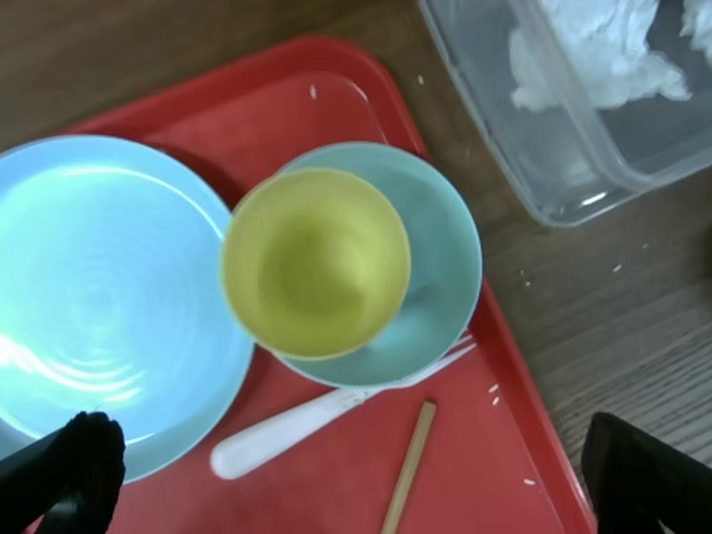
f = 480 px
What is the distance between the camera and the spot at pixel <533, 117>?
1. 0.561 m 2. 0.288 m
2.
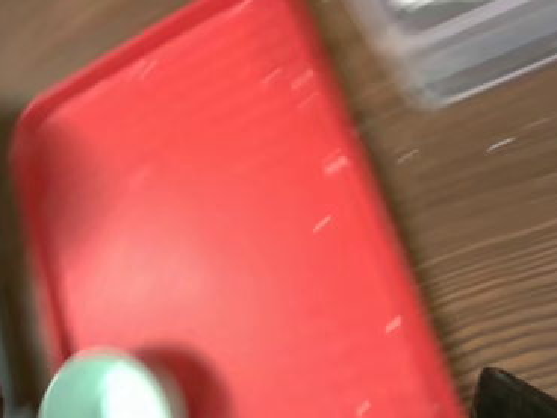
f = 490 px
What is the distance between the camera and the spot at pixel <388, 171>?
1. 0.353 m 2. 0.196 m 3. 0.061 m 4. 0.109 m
1.
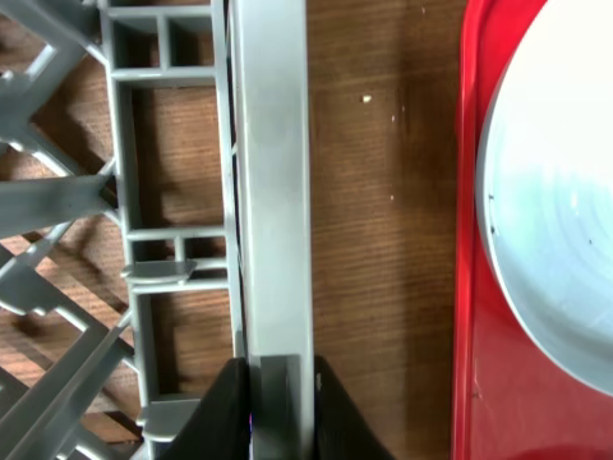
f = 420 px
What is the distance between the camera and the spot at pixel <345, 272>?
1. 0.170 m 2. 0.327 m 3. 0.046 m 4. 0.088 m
1.
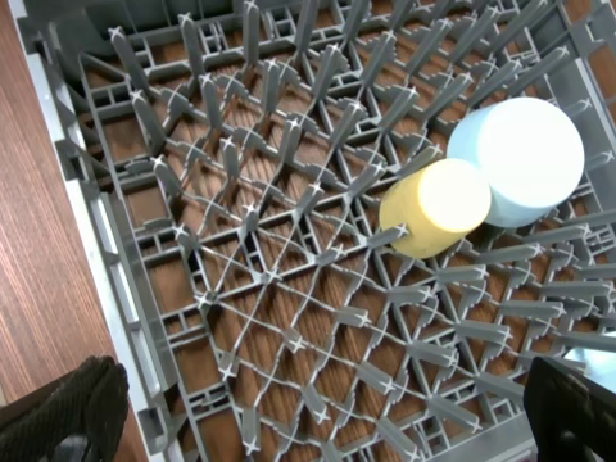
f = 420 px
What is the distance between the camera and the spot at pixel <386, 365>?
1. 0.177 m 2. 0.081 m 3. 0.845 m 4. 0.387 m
4.
